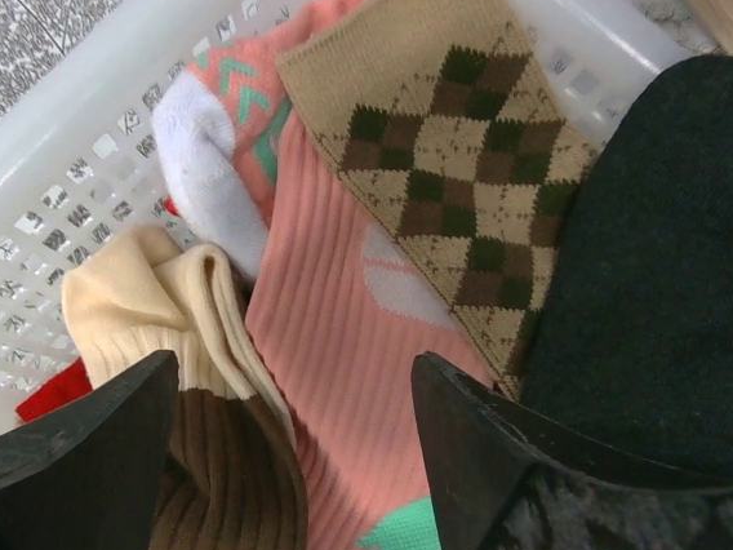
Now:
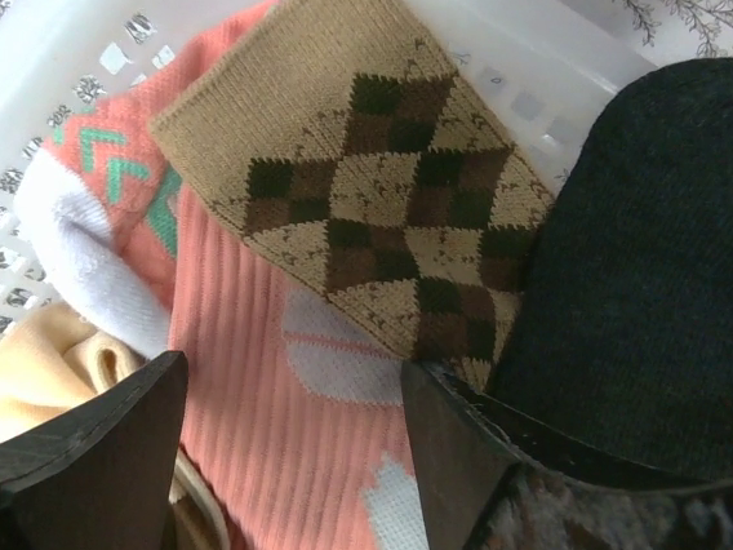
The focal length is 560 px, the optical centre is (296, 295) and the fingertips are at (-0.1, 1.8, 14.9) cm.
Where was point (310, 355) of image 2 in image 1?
[385, 278]
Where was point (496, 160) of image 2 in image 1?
[551, 131]
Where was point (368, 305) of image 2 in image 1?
[428, 254]
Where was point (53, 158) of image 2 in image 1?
[197, 78]
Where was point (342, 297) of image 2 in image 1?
[409, 243]
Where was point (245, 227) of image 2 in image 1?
[342, 163]
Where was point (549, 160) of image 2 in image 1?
[593, 131]
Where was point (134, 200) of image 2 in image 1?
[255, 126]
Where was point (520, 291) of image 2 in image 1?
[558, 247]
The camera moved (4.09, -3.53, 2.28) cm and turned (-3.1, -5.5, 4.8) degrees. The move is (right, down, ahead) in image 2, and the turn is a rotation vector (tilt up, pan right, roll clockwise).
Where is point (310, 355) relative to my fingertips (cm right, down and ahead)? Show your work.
Match in image 1: (385, 278)
Lens distortion: small
Without the rotation = (385, 278) rotated by (3.1, 5.5, -4.8) degrees = (438, 237)
Parallax in x = 438 - 310 = 128 px
Pixels from centre = 438 - 296 = 142 px
Depth = (focal length × move right - pixels from centre × move ahead) / parallax = (560 × 4.09 - 142 × 2.28) / 128 = (2290.4 - 323.76) / 128 = 1966.64 / 128 = 15.4 cm
Right of the camera = (x - centre x) × depth / focal length = (310 - 296) × 15.4 / 560 = 0.4 cm
Down from the camera = (y - centre y) × depth / focal length = (355 - 295) × 15.4 / 560 = 1.6 cm
Offset = (right, down, depth) - fingertips = (0.4, 1.6, 15.4) - (-0.1, 1.8, 14.9) = (0.5, -0.2, 0.5) cm
Between the fingers? yes
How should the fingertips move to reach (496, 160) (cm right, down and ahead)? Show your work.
Match in image 1: (551, 131)
Lens distortion: small
Without the rotation = (551, 131) rotated by (3.1, 5.5, -4.8) degrees = (607, 64)
Parallax in x = 607 - 496 = 111 px
Pixels from centre = 607 - 296 = 311 px
Depth = (focal length × move right - pixels from centre × move ahead) / parallax = (560 × 4.09 - 311 × 2.28) / 111 = (2290.4 - 709.08) / 111 = 1581.32 / 111 = 14.2 cm
Right of the camera = (x - centre x) × depth / focal length = (496 - 296) × 14.2 / 560 = 5.1 cm
Down from the camera = (y - centre y) × depth / focal length = (160 - 295) × 14.2 / 560 = -3.4 cm
Offset = (right, down, depth) - fingertips = (5.1, -3.4, 14.2) - (-0.1, 1.8, 14.9) = (5.2, -5.2, -0.7) cm
Between the fingers? no
